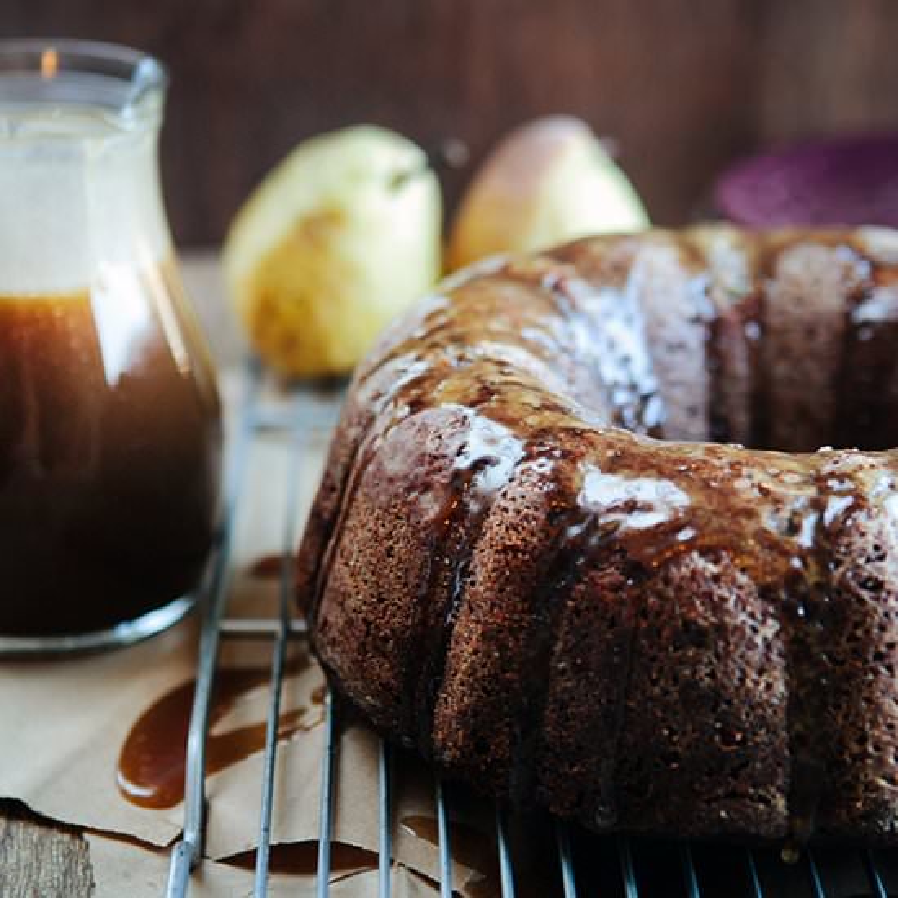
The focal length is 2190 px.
> the depth at the yellow pear at x=333, y=247? Measure in centimeters.
69.6 centimetres
> How far away from the viewer does the spot at x=12, y=653 sit? Measure in centimeters.
54.9 centimetres
> How far does the yellow pear at x=333, y=247 sit from the spot at x=823, y=315? Measure in centimeters.
18.3 centimetres
> Check: the spot at x=627, y=534 nearer than 20 centimetres to camera? Write 1 for yes and 0 for no.
0
> Find the depth of the spot at x=823, y=315. Measure in centimeters.
57.6 centimetres
> How far is it from the spot at x=490, y=330 over to the spot at x=12, y=653? Measure in centimeters.
14.5 centimetres
> For this image, determine the depth of the spot at x=490, y=330. Measure in centimeters.
53.4 centimetres
